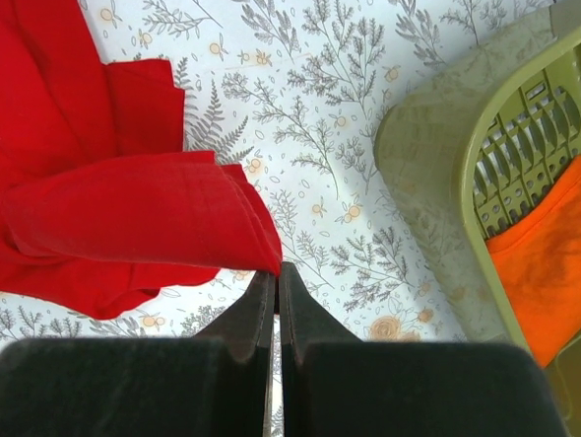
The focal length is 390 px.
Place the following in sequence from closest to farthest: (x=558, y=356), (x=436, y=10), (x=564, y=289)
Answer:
(x=436, y=10) < (x=564, y=289) < (x=558, y=356)

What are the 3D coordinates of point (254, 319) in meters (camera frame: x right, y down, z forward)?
(-0.008, 0.023, 0.089)

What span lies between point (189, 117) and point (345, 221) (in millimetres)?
187

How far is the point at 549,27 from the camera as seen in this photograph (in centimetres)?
28.6

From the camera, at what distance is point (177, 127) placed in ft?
1.11

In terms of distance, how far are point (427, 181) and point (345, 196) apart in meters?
0.12

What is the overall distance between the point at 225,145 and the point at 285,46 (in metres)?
0.10

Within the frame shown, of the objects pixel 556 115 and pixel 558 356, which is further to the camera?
pixel 558 356

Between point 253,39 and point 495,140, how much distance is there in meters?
0.27

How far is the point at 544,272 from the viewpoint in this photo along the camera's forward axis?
0.42 metres

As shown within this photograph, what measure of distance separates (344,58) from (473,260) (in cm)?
21.8

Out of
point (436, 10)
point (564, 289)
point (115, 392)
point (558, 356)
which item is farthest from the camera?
point (558, 356)

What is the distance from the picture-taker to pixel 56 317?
0.36 meters

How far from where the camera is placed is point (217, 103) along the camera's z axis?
345 mm

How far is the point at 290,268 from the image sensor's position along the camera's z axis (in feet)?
0.44

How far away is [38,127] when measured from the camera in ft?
0.94

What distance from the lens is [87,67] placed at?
0.29 meters

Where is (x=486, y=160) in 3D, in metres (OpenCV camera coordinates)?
(0.206, -0.061, 0.408)

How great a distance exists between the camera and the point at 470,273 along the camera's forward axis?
306 millimetres

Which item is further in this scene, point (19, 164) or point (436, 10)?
point (436, 10)

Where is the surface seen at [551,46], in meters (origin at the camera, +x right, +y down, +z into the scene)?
(0.152, -0.100, 0.226)

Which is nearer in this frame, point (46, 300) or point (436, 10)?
point (46, 300)

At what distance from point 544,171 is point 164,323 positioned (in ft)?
1.46
